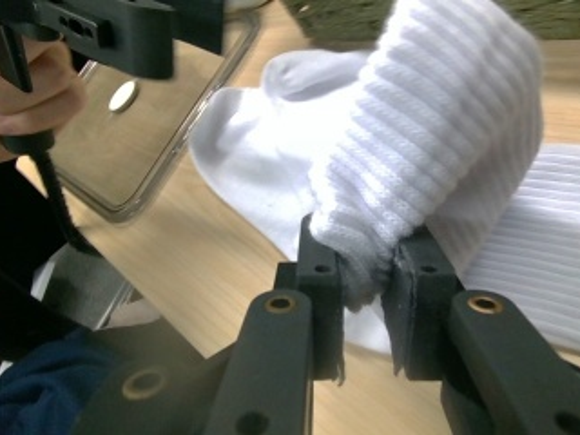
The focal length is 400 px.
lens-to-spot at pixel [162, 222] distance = 11 inches.
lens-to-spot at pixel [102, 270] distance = 56 inches.
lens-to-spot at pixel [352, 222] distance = 3 inches.
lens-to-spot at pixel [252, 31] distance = 12 inches.
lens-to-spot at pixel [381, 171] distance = 3 inches.
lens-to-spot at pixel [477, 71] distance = 3 inches.
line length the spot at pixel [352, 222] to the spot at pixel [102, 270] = 59 inches.
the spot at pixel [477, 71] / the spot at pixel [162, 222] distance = 9 inches.
